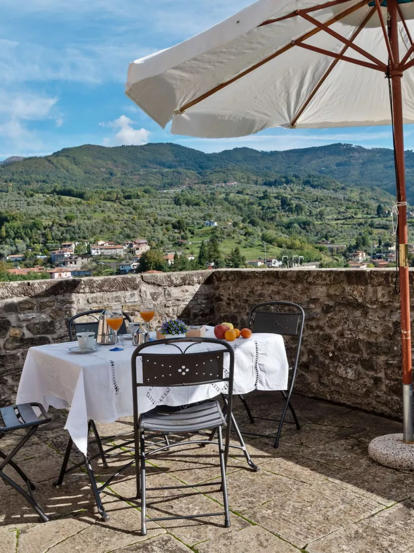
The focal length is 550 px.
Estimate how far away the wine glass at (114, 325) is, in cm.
302.3
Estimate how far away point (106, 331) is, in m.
3.02
